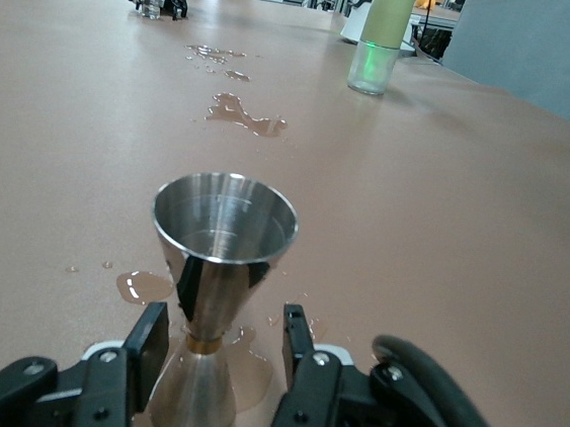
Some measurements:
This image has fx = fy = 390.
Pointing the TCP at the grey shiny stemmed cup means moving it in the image up.
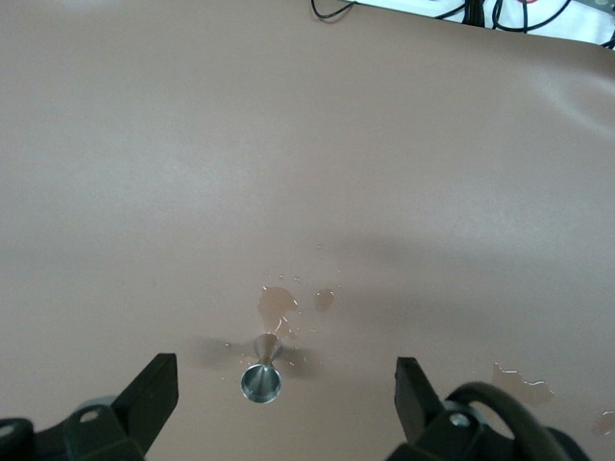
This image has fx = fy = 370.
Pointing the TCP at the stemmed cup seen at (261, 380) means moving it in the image down.
